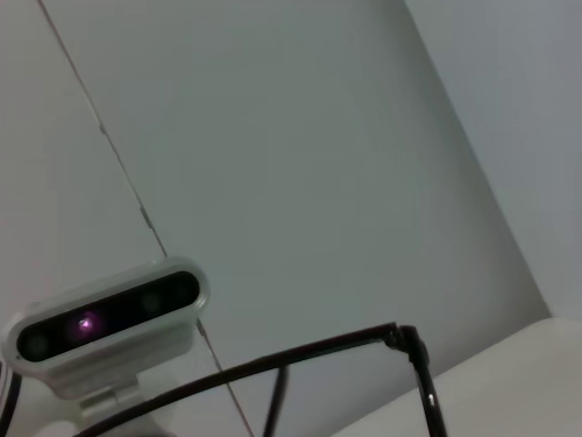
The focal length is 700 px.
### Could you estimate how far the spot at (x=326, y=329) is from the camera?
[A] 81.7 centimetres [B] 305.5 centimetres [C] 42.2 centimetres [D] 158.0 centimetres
[A] 81.7 centimetres

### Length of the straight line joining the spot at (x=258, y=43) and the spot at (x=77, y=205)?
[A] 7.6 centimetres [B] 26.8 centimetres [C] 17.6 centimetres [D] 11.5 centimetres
[B] 26.8 centimetres

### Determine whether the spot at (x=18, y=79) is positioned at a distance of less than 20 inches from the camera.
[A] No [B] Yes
[A] No

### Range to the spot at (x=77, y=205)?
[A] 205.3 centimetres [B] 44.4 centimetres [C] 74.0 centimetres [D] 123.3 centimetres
[C] 74.0 centimetres

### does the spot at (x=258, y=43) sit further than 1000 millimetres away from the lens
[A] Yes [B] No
[B] No

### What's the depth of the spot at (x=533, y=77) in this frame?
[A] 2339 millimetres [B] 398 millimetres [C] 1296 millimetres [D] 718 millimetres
[D] 718 millimetres

